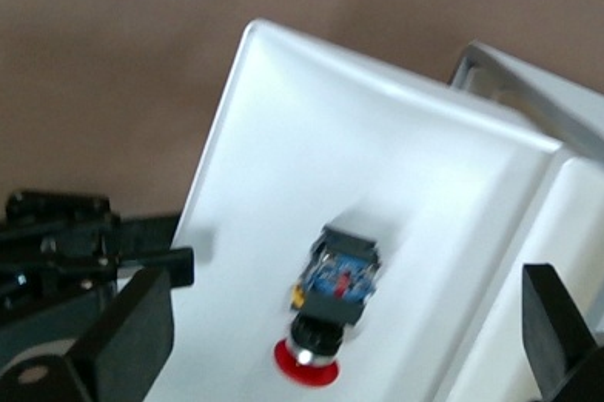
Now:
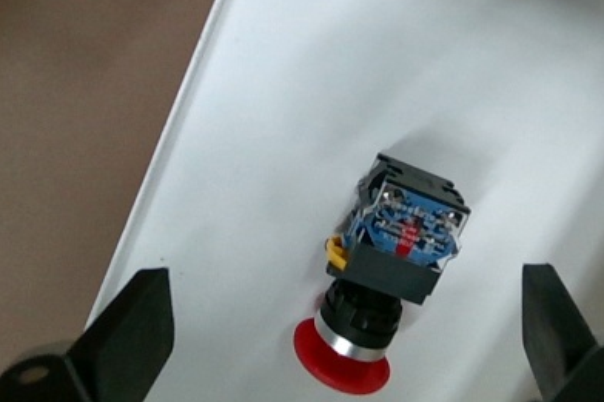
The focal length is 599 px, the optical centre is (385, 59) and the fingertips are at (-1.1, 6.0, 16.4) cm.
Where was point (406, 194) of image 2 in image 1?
[339, 255]
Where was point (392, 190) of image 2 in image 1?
[329, 253]
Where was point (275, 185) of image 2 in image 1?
[256, 252]
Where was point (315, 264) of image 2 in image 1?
[285, 303]
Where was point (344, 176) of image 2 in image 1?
[303, 241]
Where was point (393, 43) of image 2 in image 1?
[329, 155]
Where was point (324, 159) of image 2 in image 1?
[289, 231]
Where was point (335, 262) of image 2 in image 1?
[296, 302]
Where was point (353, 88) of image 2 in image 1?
[305, 184]
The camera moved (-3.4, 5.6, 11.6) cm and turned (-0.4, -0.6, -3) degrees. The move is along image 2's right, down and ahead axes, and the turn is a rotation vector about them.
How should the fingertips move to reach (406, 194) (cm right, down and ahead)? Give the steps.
Same point in image 1: (339, 255)
Lens distortion: small
Without the rotation = (339, 255) rotated by (0.4, 0.6, 3) degrees = (335, 248)
Parallax in x = 335 - 406 = -71 px
Pixels from centre = 335 - 385 = -50 px
Depth = (focal length × move right - pixels from centre × move ahead) / parallax = (599 × (-3.4) - (-50) × 11.6) / (-71) = (-2036.6 - (-580)) / (-71) = -1456.6 / (-71) = 20.5 cm
Right of the camera = (x - centre x) × depth / focal length = (406 - 385) × 20.5 / 599 = 0.7 cm
Down from the camera = (y - centre y) × depth / focal length = (194 - 59) × 20.5 / 599 = 4.6 cm
From the fingertips = (right, down, depth) - fingertips = (0.7, 4.6, 20.5) - (-1.1, 6.0, 16.4) = (1.8, -1.4, 4.1) cm
Would the fingertips close on that exact spot? no
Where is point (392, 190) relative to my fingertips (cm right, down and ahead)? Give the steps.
Same point in image 1: (329, 253)
Lens distortion: small
Without the rotation = (329, 253) rotated by (0.4, 0.6, 3) degrees = (326, 245)
Parallax in x = 326 - 392 = -66 px
Pixels from centre = 326 - 385 = -59 px
Depth = (focal length × move right - pixels from centre × move ahead) / parallax = (599 × (-3.4) - (-59) × 11.6) / (-66) = (-2036.6 - (-684.4)) / (-66) = -1352.2 / (-66) = 20.5 cm
Right of the camera = (x - centre x) × depth / focal length = (392 - 385) × 20.5 / 599 = 0.2 cm
Down from the camera = (y - centre y) × depth / focal length = (190 - 59) × 20.5 / 599 = 4.5 cm
From the fingertips = (right, down, depth) - fingertips = (0.2, 4.5, 20.5) - (-1.1, 6.0, 16.4) = (1.3, -1.5, 4.1) cm
Would the fingertips close on that exact spot? no
